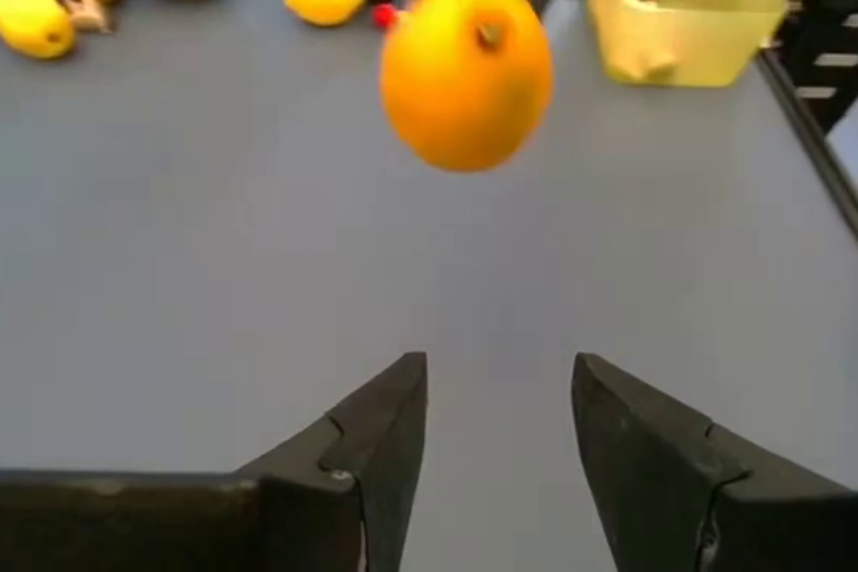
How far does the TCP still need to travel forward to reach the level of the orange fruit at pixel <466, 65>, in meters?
0.061 meters

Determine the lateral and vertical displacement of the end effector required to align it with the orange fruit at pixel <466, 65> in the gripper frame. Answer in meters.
0.003 meters to the left, then 0.066 meters up

